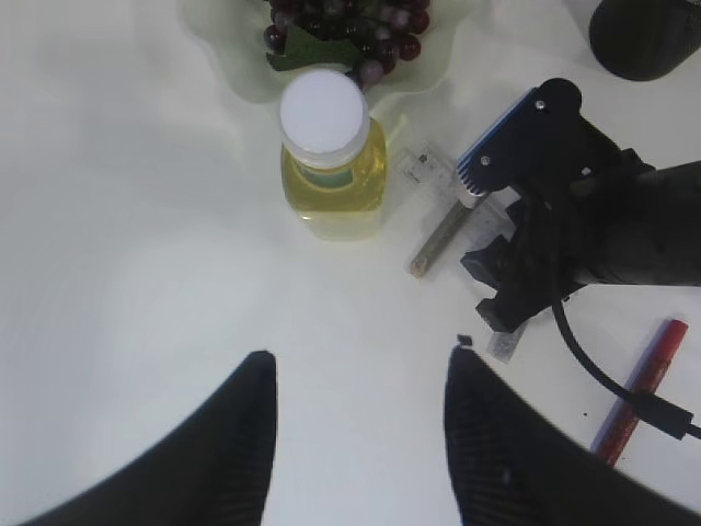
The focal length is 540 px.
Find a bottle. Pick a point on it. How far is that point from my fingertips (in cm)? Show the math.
Where the fingertips would meet: at (361, 387), depth ≈ 12.0 cm
Bottle: at (334, 148), depth ≈ 23.2 cm
Forward = object depth - fingertip depth = 23.2 - 12.0 = 11.2 cm
Right of the fingertips ≈ -1.0 cm
Down from the fingertips ≈ -7.3 cm
Distance = √(forward² + right² + down²) = √(11.2² + (-1.0)² + (-7.3)²) = 13.4 cm
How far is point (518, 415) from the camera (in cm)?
8.9
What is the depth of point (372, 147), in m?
0.281
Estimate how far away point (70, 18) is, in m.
0.459
